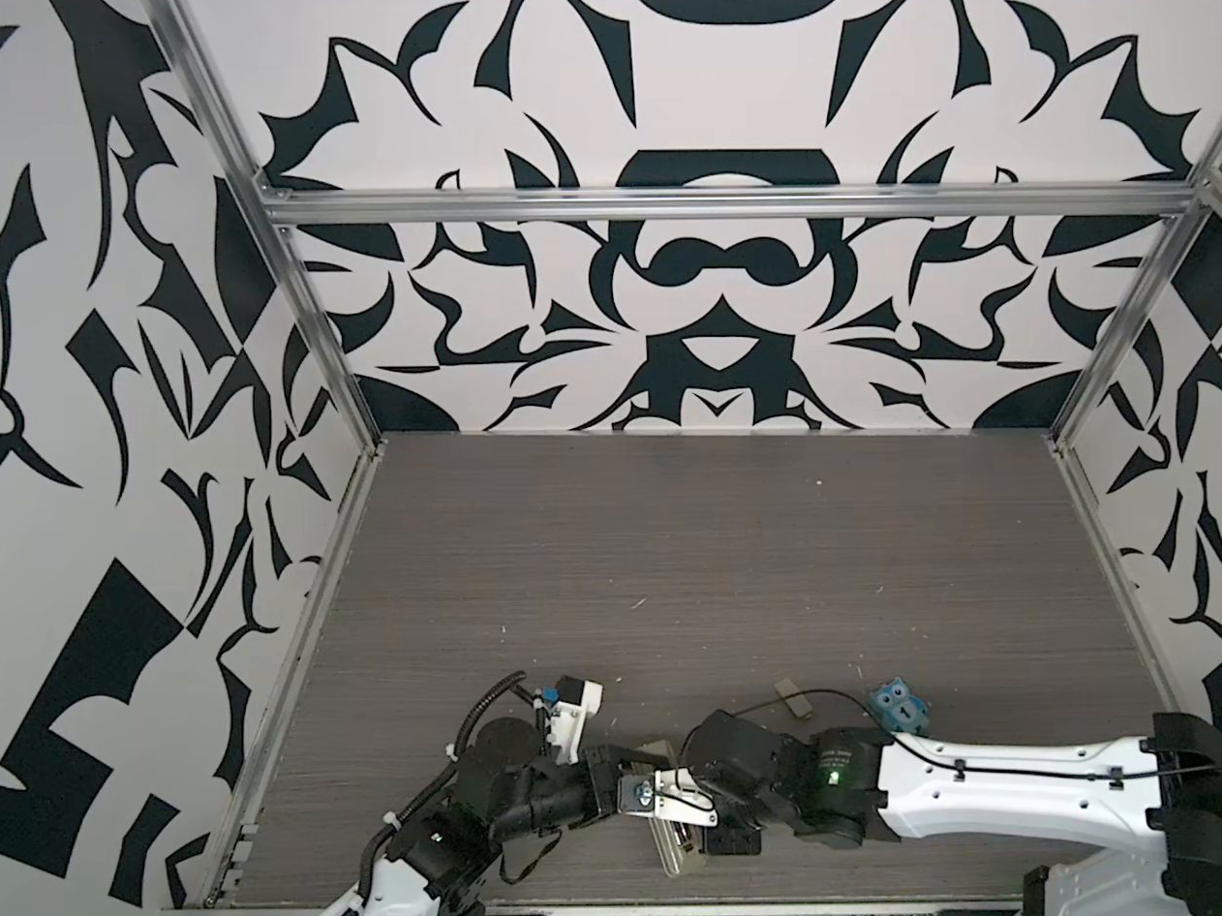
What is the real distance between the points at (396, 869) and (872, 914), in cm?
49.6
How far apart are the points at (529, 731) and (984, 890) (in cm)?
52.8
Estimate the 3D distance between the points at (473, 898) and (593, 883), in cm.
19.9
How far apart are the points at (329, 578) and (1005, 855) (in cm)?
98.0
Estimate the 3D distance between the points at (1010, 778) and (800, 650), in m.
0.495
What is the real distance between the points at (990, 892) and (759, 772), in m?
0.410
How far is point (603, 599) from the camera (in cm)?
104.1
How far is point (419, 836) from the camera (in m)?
0.637
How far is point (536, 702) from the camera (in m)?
0.754
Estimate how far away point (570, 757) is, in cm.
73.0
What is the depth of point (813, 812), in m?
0.571
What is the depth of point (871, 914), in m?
0.788
